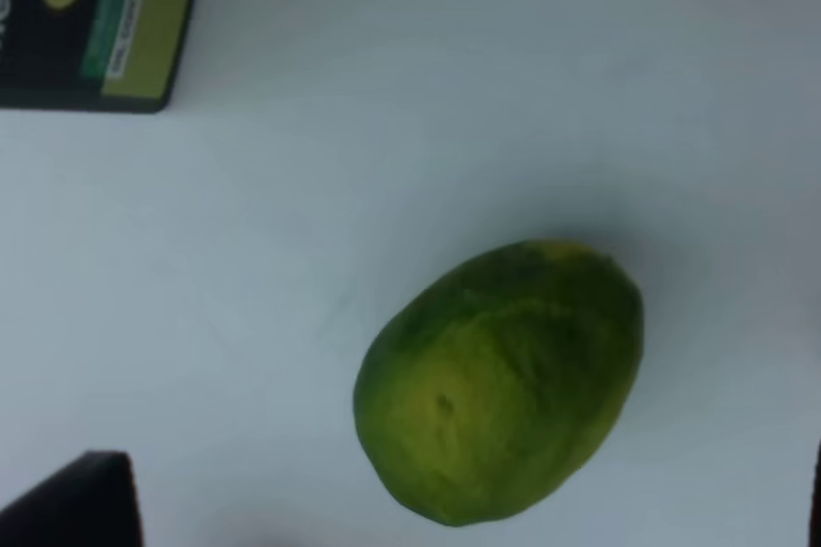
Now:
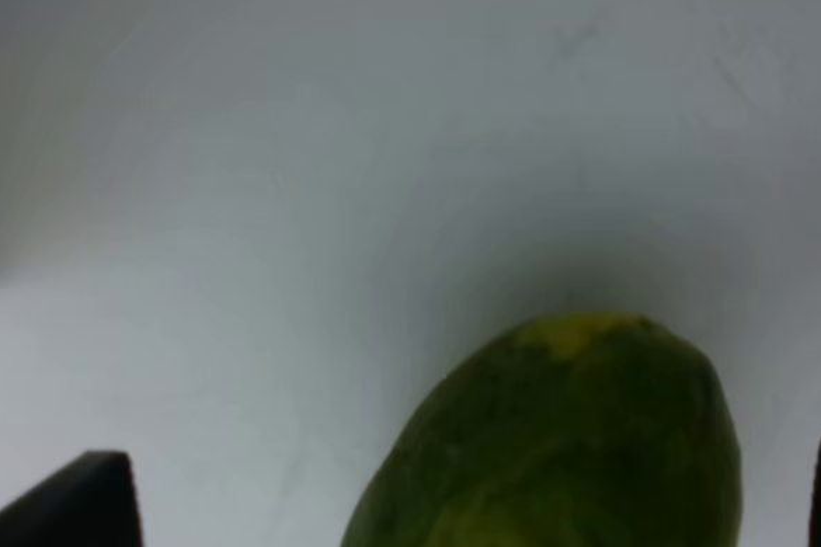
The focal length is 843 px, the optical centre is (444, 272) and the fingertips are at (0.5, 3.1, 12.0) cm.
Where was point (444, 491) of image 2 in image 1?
[455, 312]
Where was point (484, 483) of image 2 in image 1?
[482, 313]
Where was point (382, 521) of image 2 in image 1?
[410, 325]
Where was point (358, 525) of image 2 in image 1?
[391, 328]
